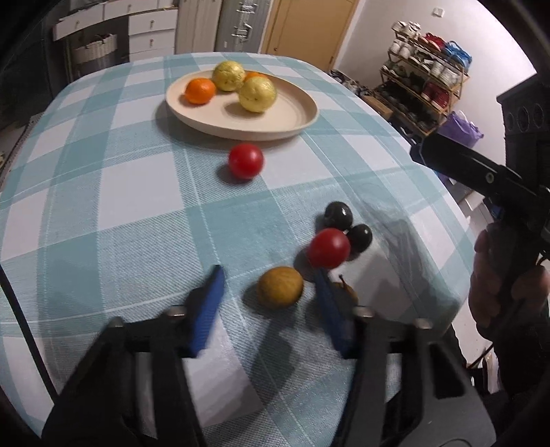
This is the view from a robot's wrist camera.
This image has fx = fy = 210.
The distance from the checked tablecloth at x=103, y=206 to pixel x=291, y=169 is 0.197 m.
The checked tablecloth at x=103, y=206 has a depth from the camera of 0.150 m.
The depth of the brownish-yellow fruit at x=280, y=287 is 0.126 m.
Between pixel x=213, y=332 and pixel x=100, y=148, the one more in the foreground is pixel x=213, y=332.
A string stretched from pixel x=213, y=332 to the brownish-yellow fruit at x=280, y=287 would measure 0.056 m.
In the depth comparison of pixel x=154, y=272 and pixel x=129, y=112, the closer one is pixel x=154, y=272.
